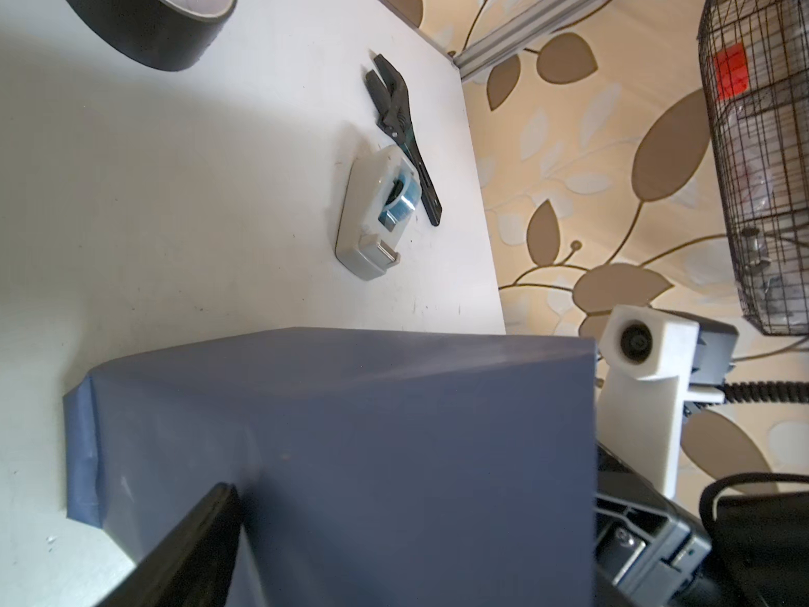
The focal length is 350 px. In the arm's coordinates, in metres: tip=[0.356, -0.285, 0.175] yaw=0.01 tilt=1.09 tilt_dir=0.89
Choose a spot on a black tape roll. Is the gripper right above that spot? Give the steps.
Black tape roll: pixel (162, 33)
Spot straight below the gripper: (148, 466)
Gap right in the picture ~ -0.043 m (measured parallel to the ground, though from here the point appears right of the landing spot)
Gap up in the picture ~ 0.217 m
Picture right, in the arm's axes = (cos(yaw), sin(yaw)) = (cos(0.01), sin(0.01)) = (1.000, 0.010)
Picture up, in the arm's axes = (-sin(yaw), cos(yaw)) = (-0.010, 1.000)
Move = gap right * picture right + gap up * picture up = -0.043 * (1.000, 0.010) + 0.217 * (-0.010, 1.000) = (-0.045, 0.217) m
New position = tip + move = (0.356, -0.285) + (-0.045, 0.217) = (0.311, -0.068) m
Length of the move = sqrt((-0.045)**2 + 0.217**2) = 0.222 m
Lined up (within 0.02 m)? 0.222 >= 0.02, so no
